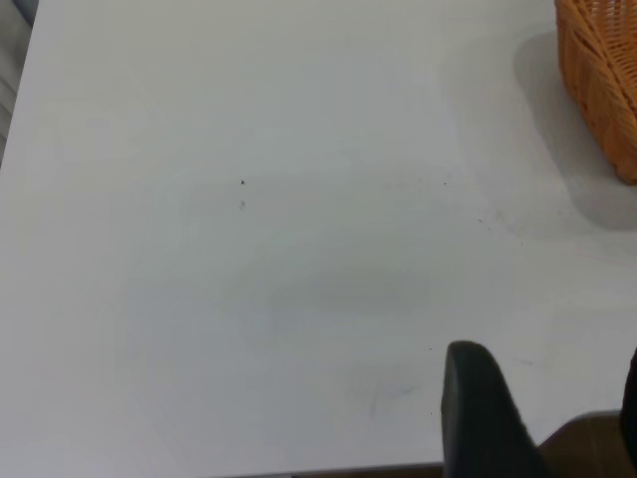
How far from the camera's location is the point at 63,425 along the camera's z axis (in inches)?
17.03

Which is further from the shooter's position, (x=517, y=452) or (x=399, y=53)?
(x=399, y=53)

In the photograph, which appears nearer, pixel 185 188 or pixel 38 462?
pixel 38 462

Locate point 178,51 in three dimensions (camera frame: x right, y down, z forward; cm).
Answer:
(-13.7, -18.3, 57.6)

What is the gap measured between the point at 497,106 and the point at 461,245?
0.451ft

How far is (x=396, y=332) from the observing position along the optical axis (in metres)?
0.44

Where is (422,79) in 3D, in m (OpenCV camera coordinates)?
(0.086, -0.148, 0.541)

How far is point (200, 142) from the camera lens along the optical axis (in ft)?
1.74

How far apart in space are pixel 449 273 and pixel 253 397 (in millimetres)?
170

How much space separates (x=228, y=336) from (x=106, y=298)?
0.10 metres

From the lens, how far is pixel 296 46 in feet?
1.86

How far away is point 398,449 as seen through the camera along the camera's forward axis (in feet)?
1.34

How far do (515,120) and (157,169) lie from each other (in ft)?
1.00

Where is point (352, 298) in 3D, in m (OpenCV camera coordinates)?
(0.021, 0.039, 0.456)

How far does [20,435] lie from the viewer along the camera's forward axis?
17.00 inches

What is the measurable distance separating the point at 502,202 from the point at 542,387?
5.75 inches

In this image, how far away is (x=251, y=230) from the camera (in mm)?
488

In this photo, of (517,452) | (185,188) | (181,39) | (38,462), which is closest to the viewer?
(517,452)

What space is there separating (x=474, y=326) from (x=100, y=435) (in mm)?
274

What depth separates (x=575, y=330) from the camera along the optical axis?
17.06 inches

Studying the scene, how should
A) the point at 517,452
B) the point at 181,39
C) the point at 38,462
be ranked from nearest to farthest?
the point at 517,452 < the point at 38,462 < the point at 181,39

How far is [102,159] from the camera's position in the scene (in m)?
0.53

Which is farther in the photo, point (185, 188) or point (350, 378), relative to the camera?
point (185, 188)
